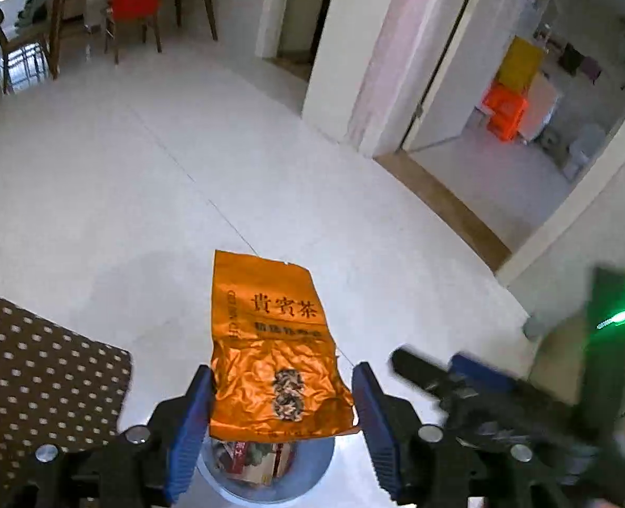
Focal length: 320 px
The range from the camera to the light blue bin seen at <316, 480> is 51 centimetres.
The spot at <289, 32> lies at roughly 240 centimetres from the camera.
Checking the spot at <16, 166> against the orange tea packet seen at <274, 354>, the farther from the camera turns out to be the spot at <16, 166>.
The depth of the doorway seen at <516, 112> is 261 centimetres.
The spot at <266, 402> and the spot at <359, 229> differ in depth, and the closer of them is the spot at <266, 402>.
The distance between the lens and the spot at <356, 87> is 142 centimetres.
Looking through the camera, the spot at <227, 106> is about 168 centimetres away.
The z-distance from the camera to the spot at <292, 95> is 195 centimetres.
